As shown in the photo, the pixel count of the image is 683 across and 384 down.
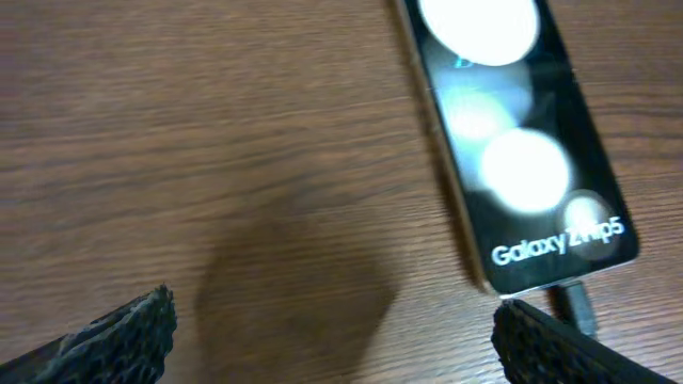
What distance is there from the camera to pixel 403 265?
12.6 centimetres

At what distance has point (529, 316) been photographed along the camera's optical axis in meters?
0.085

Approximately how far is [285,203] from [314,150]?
2.3 cm

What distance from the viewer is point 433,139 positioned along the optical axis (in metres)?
0.141

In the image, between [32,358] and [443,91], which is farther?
[443,91]

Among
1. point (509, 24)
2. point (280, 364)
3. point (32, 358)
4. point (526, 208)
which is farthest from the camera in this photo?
point (509, 24)

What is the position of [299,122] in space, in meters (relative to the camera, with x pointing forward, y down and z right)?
(0.132, -0.027, -0.016)

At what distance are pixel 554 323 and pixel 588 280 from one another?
7.8cm

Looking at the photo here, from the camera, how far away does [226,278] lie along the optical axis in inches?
4.50

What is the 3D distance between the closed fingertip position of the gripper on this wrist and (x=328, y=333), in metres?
0.025

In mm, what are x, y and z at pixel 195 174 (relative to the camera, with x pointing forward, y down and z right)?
(121, -6, -51)

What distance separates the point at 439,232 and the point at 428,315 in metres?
0.030

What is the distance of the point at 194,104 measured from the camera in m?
0.127

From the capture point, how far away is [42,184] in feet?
0.367

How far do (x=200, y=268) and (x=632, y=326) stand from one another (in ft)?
0.542

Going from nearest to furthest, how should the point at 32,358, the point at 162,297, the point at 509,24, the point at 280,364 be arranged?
the point at 32,358
the point at 162,297
the point at 280,364
the point at 509,24

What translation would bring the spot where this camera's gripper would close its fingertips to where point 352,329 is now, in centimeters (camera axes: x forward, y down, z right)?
(2.2, 1.3, 0.5)

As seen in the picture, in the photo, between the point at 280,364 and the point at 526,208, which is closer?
the point at 280,364

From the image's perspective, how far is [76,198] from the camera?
11.2 centimetres

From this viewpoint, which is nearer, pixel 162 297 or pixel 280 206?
pixel 162 297

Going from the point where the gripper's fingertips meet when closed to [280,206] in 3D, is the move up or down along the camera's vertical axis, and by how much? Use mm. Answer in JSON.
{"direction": "up", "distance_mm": 29}

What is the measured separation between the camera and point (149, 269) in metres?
0.111

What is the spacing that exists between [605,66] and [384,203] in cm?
13.6

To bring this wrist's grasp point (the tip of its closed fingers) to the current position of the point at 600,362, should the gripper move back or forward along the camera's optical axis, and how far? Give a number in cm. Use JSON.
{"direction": "back", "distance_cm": 3.3}

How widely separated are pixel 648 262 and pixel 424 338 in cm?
10.5

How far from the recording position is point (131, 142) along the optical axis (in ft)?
0.393

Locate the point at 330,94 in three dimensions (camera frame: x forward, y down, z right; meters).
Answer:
(0.137, -0.039, -0.005)
